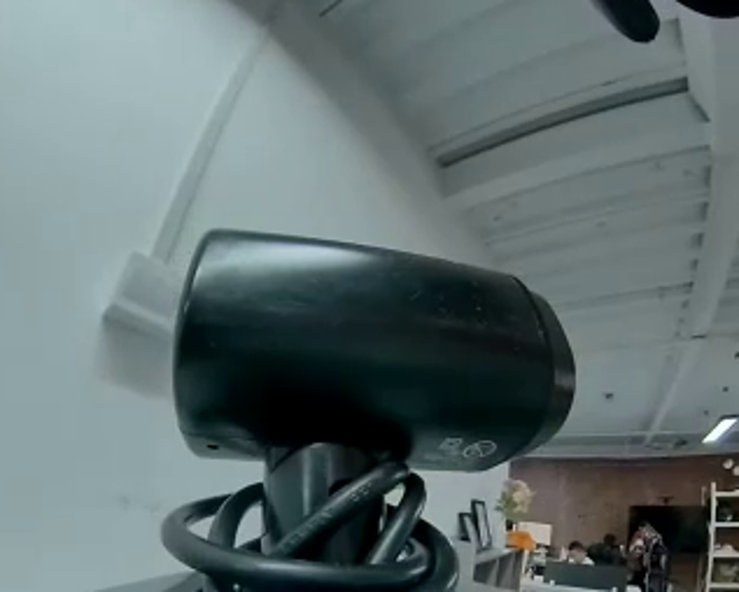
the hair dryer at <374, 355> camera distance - 0.099 m.
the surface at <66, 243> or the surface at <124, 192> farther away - The surface at <124, 192>.
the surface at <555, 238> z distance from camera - 2.019 m.
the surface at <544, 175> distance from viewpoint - 1.438 m.
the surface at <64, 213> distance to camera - 0.352 m.
